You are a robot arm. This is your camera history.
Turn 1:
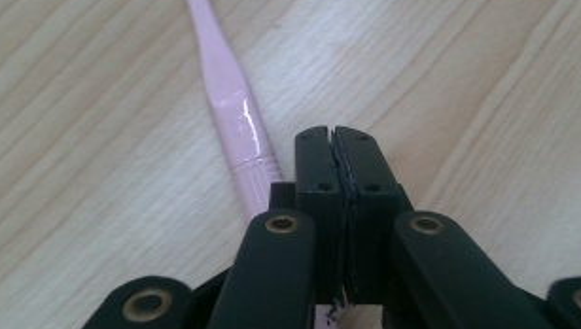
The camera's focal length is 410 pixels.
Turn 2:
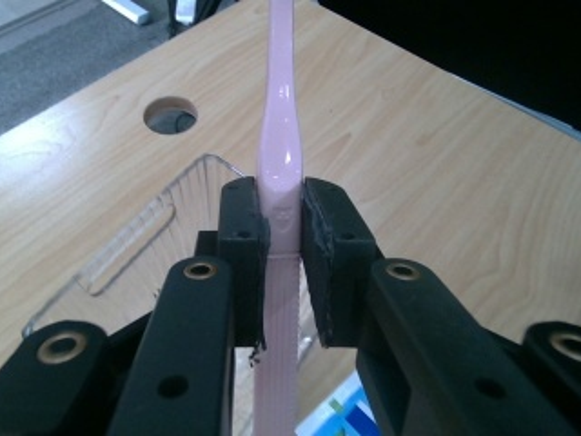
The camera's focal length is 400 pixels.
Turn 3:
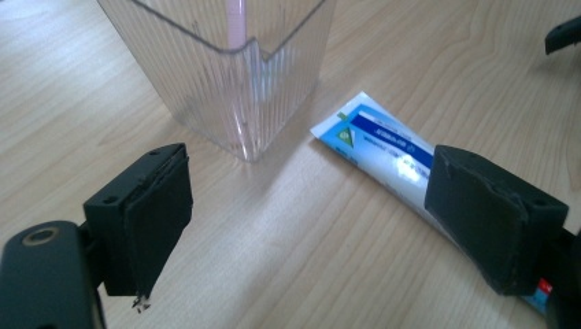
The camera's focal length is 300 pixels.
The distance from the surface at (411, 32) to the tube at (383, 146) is 6.0 in.
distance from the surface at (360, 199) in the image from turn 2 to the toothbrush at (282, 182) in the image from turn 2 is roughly 9.3 in
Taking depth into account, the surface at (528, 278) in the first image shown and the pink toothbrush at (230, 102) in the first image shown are 3.9 in apart.
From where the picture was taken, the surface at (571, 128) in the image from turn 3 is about 9.3 in away.
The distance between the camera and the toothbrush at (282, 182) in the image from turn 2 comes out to 3.9 in.
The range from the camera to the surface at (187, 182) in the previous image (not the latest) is 7.1 in.
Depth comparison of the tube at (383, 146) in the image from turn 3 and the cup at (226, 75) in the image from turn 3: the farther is the tube.
